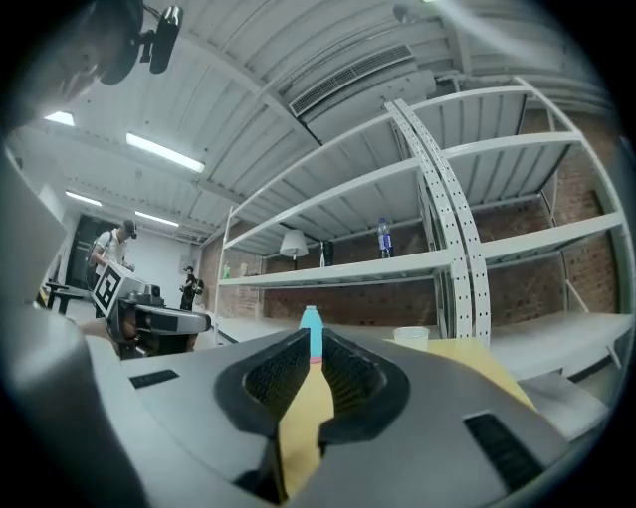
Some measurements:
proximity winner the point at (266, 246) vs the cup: The cup.
